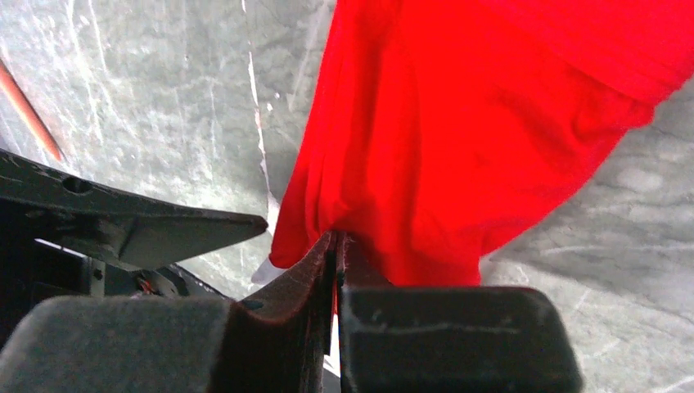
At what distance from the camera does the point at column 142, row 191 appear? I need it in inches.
It's 12.0 in away.

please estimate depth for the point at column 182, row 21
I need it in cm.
17.3 cm, roughly.

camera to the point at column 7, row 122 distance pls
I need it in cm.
It's 42.9 cm away.

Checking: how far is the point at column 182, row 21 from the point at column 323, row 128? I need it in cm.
Just about 10.5 cm.

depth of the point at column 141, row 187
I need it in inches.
Roughly 11.8 in.

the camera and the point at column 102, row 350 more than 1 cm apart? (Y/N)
Y

